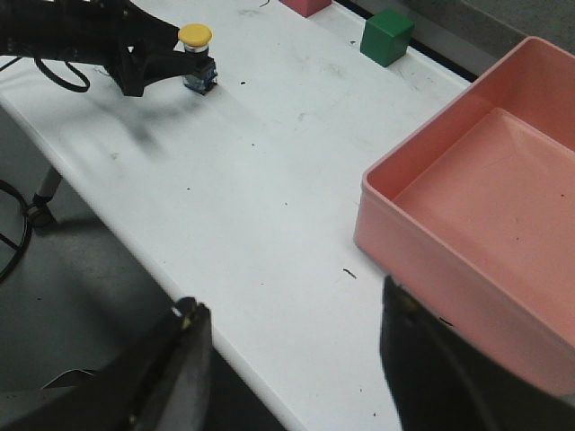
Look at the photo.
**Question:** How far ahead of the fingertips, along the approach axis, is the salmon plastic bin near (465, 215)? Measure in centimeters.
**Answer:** 35.4 cm forward.

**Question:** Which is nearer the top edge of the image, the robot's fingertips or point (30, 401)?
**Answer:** The robot's fingertips are closer to the top edge than point (30, 401).

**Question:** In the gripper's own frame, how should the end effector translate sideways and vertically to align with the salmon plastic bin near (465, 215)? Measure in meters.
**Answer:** To line the gripper up with the salmon plastic bin near (465, 215) in its own frame, it should move 0.192 m right and 0.110 m down.

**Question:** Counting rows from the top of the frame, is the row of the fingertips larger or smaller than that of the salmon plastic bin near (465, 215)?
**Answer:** The row number is larger for the fingertips.

